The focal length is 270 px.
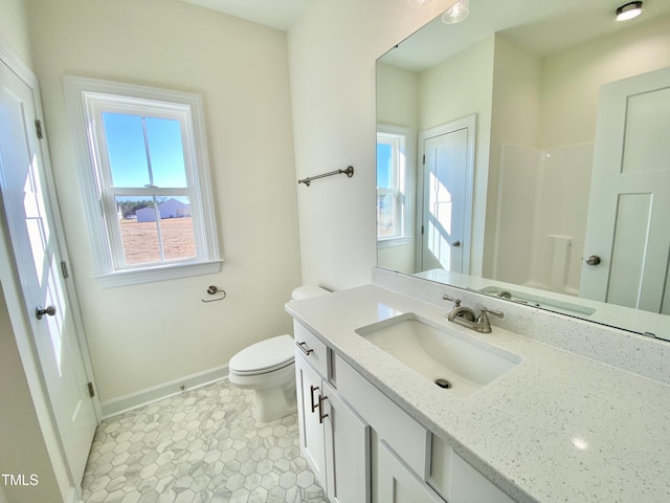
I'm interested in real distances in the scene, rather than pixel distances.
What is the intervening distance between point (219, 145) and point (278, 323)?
1.51m

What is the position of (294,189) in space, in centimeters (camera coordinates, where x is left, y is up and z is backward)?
(34, 53, -228)

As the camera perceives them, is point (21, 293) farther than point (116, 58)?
No

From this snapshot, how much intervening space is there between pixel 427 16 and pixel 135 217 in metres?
2.01

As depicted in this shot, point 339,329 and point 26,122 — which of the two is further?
point 26,122

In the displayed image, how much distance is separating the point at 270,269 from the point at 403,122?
152 cm

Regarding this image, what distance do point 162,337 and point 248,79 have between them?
200cm

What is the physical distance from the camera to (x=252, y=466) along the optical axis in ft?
4.61

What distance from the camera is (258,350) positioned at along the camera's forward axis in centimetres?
175

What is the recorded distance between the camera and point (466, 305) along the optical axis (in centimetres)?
104

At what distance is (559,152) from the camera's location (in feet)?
2.60

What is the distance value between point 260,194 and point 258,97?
72 centimetres

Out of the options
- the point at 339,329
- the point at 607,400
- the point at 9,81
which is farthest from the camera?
the point at 9,81

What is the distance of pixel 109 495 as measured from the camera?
1293mm

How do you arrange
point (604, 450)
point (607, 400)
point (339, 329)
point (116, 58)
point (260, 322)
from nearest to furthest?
point (604, 450) → point (607, 400) → point (339, 329) → point (116, 58) → point (260, 322)

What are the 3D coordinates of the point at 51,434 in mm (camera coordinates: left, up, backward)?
(1210, -781, -1141)

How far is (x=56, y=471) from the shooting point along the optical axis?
3.67 ft

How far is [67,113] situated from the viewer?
4.98ft

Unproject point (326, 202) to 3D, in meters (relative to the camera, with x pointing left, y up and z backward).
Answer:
(0.06, 0.35, -1.91)

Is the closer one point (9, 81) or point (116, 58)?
point (9, 81)

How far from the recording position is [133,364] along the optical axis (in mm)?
1836

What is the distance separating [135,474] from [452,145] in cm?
224

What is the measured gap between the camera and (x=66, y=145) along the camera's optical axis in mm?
1530
